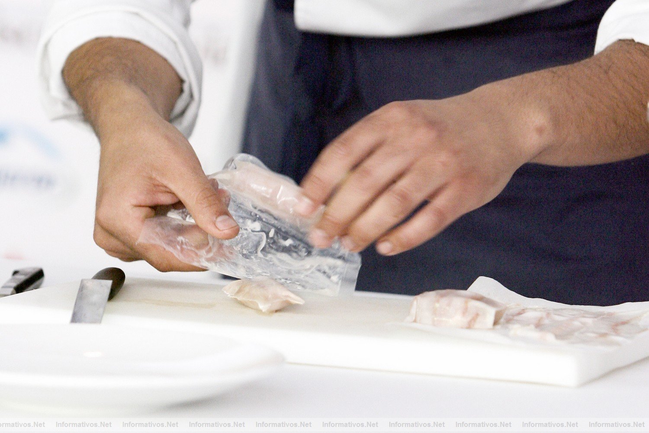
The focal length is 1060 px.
What's the as-the-crow-flies distance from the small wrapped fish piece located at [455, 310] to the knife located at [96, 295]? Roughly is fine. Spell it out. Eleven inches
how far away is the knife located at [96, 295] from the camera in this shot
Roughly is fine. Spell it out. Thirty-three inches
Is point [136, 125] more in the foreground than the small wrapped fish piece located at [455, 310]? No
In terms of depth, which comes first from the camera: point [48, 47] or point [30, 308]? Point [30, 308]
